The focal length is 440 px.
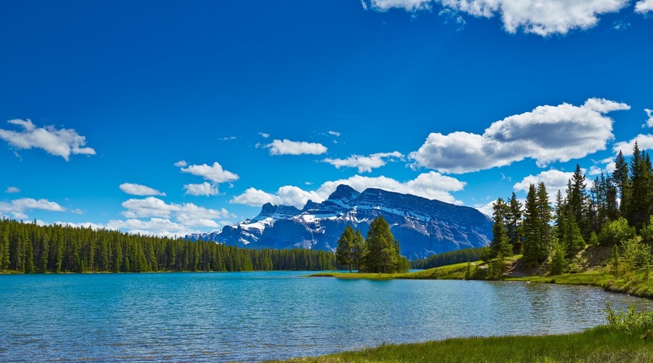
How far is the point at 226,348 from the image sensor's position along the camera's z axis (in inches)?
1225

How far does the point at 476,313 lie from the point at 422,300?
14854 mm

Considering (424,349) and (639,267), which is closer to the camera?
(424,349)

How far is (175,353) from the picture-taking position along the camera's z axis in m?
29.9

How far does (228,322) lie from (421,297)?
1335 inches

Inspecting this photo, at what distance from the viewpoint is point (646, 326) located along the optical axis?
25.6 m

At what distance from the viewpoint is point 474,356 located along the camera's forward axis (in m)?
22.1

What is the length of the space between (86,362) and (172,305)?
113 feet

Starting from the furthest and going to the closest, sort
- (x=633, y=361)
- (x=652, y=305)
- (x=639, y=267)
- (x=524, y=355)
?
(x=639, y=267)
(x=652, y=305)
(x=524, y=355)
(x=633, y=361)

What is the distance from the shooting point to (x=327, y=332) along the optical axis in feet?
123

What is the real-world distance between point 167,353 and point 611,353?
26.2 m

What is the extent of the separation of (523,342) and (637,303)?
36.9 meters

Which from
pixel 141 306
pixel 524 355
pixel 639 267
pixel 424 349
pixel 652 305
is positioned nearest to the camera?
pixel 524 355

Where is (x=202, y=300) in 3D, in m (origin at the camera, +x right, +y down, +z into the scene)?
(-19.06, 18.28, 67.69)

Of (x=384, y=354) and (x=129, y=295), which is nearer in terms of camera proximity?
(x=384, y=354)

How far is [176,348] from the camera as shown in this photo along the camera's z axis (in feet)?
103

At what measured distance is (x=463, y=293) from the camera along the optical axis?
2874 inches

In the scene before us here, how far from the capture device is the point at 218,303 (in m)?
61.8

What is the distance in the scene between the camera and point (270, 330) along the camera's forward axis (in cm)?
3841

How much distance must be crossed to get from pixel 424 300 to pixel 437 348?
36.9m

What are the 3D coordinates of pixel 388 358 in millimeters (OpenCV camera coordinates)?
(3348, 9534, 23703)

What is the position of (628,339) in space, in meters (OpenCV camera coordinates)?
(16.75, 8.75, 24.34)
